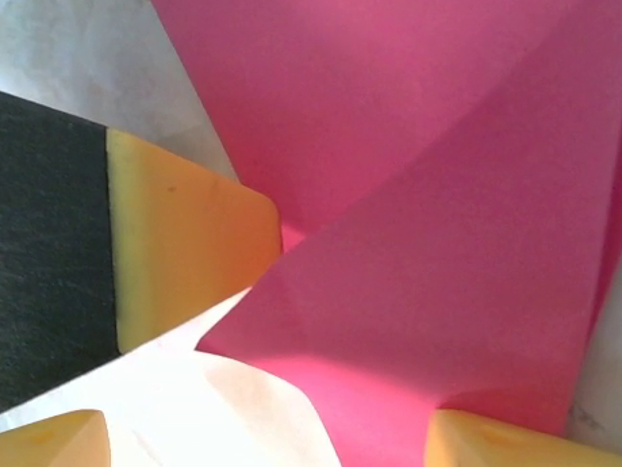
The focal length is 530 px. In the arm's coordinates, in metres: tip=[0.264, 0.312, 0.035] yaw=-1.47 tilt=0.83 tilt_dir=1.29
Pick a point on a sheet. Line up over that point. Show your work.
Sheet: pixel (441, 175)
Spot straight below the gripper: (347, 392)
Error right in the image ≈ 0.018 m
Error up in the image ≈ 0.045 m
Image right, in the arm's axes = (cos(yaw), sin(yaw)) = (cos(-1.47), sin(-1.47)) = (0.101, -0.995)
Image up, in the arm's axes = (-sin(yaw), cos(yaw)) = (0.995, 0.101)
Move = error right × image right + error up × image up = 0.018 × (0.101, -0.995) + 0.045 × (0.995, 0.101) = (0.047, -0.013) m
Target = tip + move = (0.264, 0.312) + (0.047, -0.013) = (0.311, 0.299) m
Distance to move = √(0.047² + (-0.013)²) = 0.049 m
Lined up before the move (within 0.02 m)? 0.049 ≥ 0.02, so no
